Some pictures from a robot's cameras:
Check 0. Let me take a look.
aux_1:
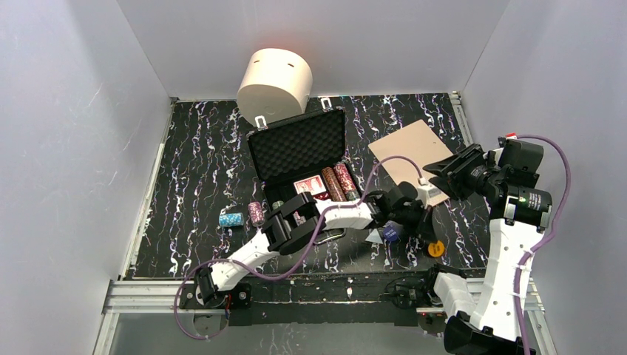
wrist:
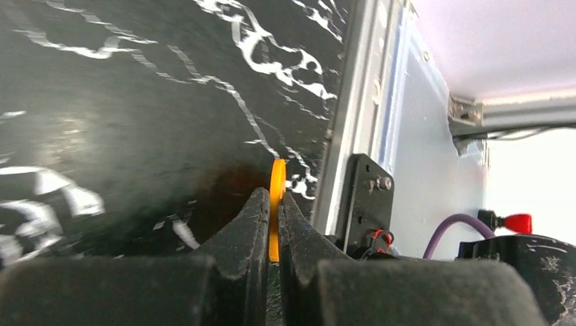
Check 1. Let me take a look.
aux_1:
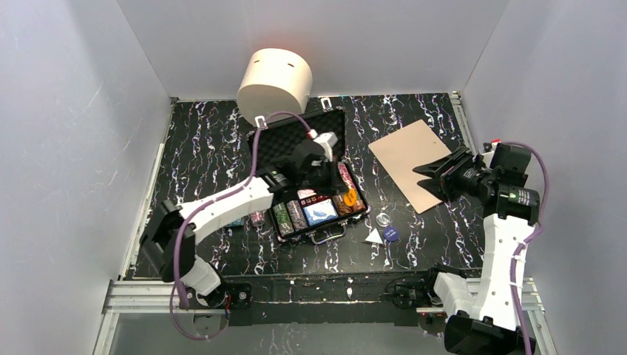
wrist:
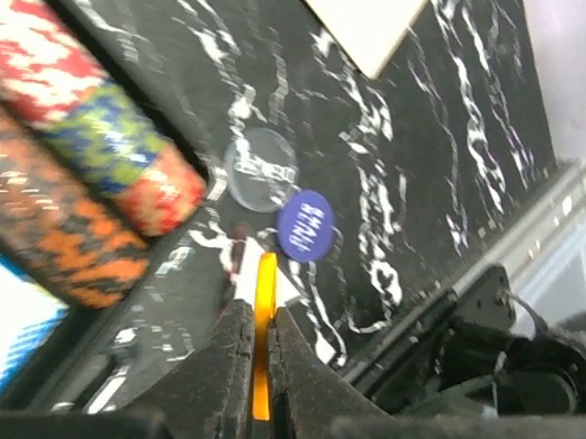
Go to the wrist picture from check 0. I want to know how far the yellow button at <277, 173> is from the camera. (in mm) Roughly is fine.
152 millimeters
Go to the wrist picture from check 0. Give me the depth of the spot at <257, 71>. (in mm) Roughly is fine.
187 millimeters
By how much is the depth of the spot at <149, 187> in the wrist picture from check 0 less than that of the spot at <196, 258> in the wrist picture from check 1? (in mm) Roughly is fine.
188 millimeters
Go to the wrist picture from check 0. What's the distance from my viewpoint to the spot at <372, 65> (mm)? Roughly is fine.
305 millimeters
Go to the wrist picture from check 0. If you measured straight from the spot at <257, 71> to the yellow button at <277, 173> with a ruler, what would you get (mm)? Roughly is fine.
65 millimeters
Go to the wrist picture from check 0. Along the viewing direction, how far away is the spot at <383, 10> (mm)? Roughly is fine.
321 millimeters
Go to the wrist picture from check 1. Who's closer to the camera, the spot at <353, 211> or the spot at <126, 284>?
the spot at <126, 284>
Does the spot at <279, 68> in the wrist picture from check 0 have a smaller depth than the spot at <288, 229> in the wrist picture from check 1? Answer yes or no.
yes
